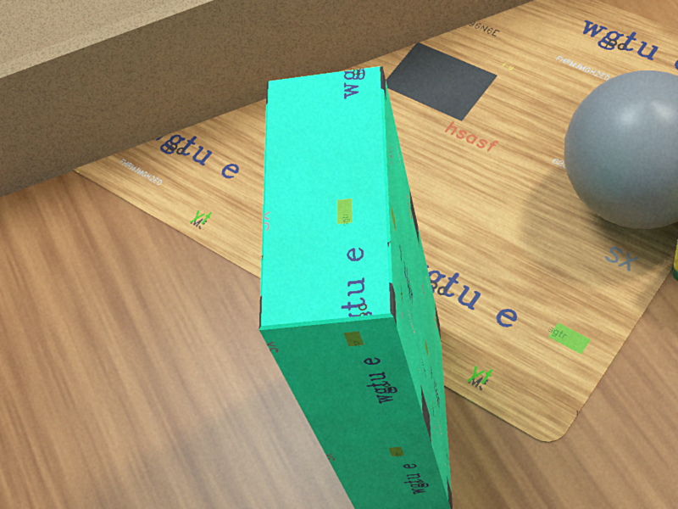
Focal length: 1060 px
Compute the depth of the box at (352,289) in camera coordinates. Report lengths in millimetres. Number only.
281
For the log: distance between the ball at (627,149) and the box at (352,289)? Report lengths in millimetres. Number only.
185
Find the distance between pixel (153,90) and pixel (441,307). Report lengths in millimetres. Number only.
179
